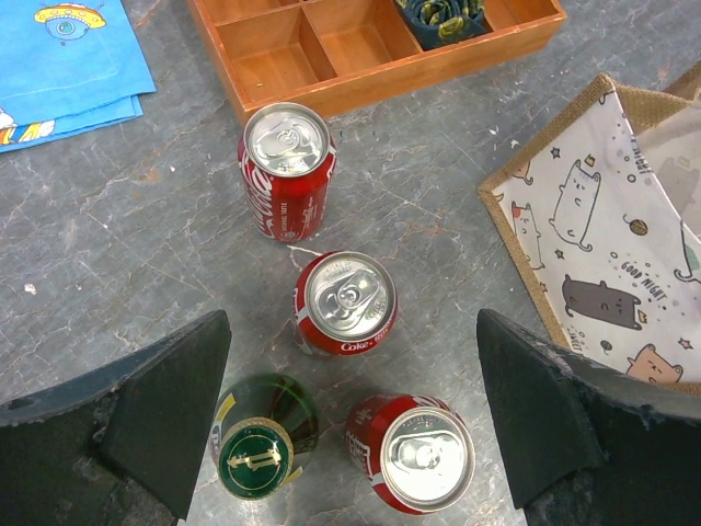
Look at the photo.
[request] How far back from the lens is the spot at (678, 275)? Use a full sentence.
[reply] The scene depth at the spot at (678, 275) is 9.9 in.
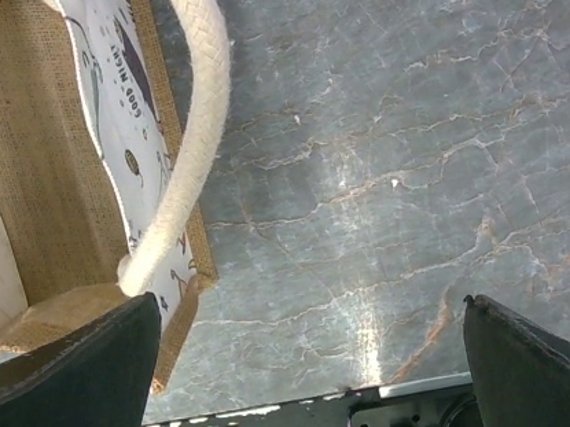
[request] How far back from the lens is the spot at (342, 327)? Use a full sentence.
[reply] The scene depth at the spot at (342, 327) is 15.2 in.
